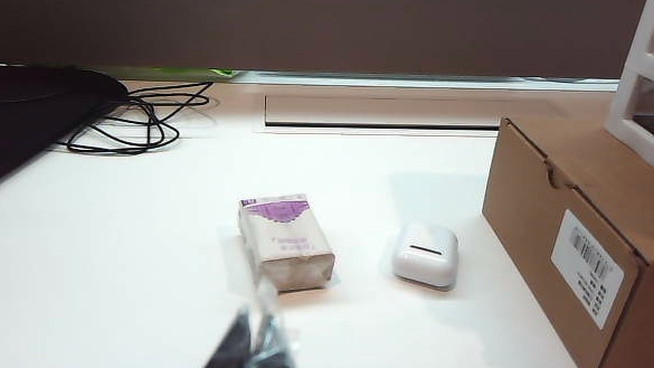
distance gripper fingertips→the white barcode label?
(A) 26.9 cm
(B) 44.4 cm
A
Would moving the gripper 40 cm in its pointing direction leave it still before the grey-purple block?
(A) No
(B) Yes
A
distance from camera to the cardboard box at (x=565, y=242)?
(A) 19.5 cm
(B) 31.9 cm
B
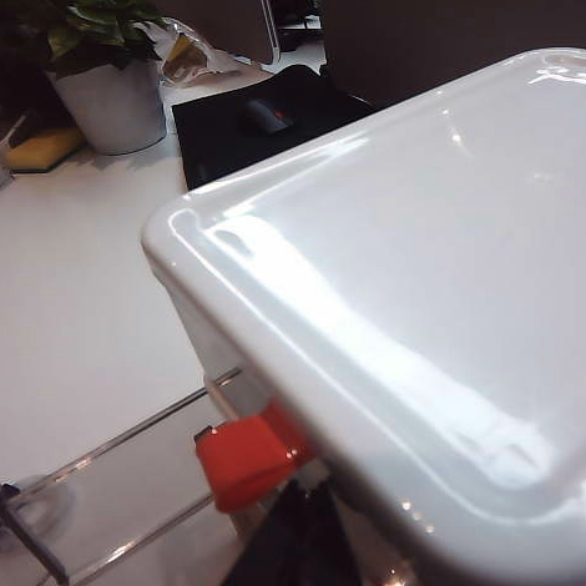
distance gripper fingertips→the drawer at (x=518, y=263)?
(A) 11.4 cm
(B) 6.1 cm
(C) 21.2 cm
B
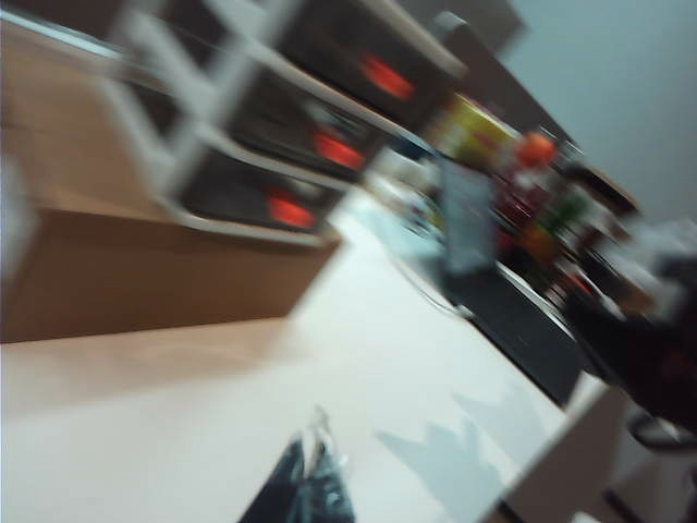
distance gripper fingertips→the drawer at (x=273, y=131)?
(A) 37.4 cm
(B) 21.9 cm
B
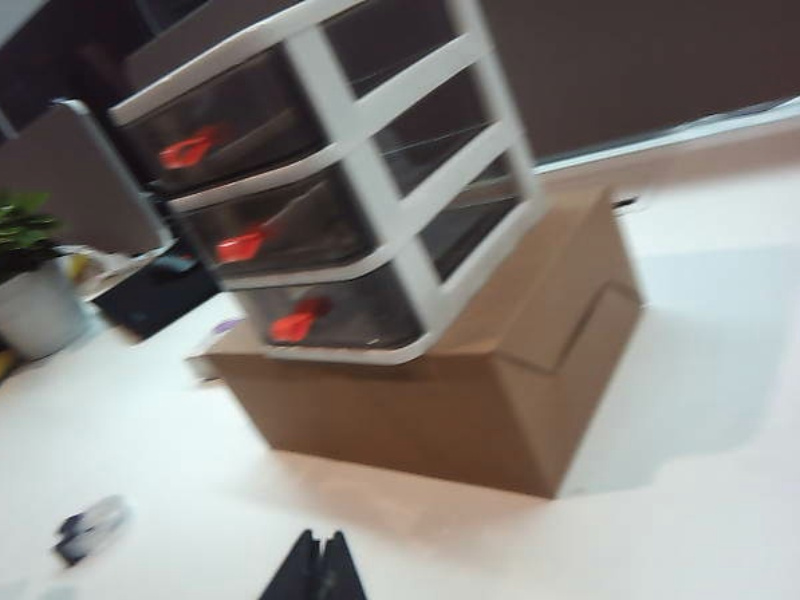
distance gripper fingertips→the drawer at (x=308, y=201)?
(A) 30.0 cm
(B) 47.1 cm
(C) 19.1 cm
C
